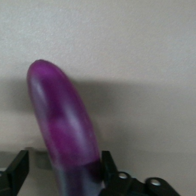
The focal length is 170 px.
the eggplant at (63,132) separation from fingertips ... 5 cm
